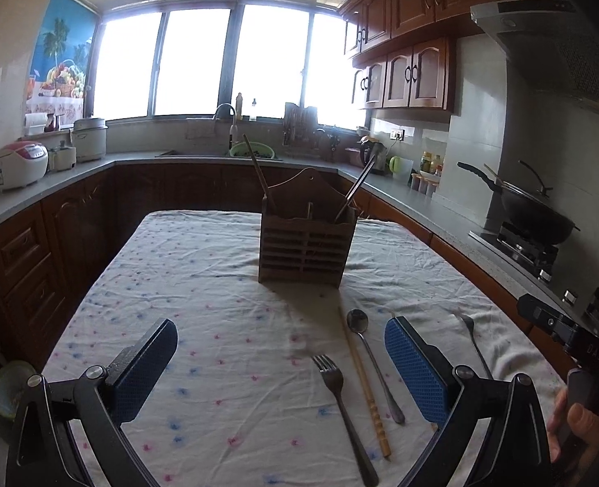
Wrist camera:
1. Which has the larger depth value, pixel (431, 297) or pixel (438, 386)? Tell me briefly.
Depth comparison of pixel (431, 297) and pixel (438, 386): the farther is pixel (431, 297).
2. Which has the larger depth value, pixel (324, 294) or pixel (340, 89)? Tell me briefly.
Depth comparison of pixel (324, 294) and pixel (340, 89): the farther is pixel (340, 89).
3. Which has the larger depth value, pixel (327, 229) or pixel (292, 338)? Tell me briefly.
Depth comparison of pixel (327, 229) and pixel (292, 338): the farther is pixel (327, 229).
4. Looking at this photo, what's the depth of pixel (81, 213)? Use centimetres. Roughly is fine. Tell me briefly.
Pixel (81, 213) appears at a camera distance of 91 cm.
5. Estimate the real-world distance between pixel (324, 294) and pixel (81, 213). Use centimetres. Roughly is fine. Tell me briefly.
The direct distance between pixel (324, 294) and pixel (81, 213) works out to 125 cm.
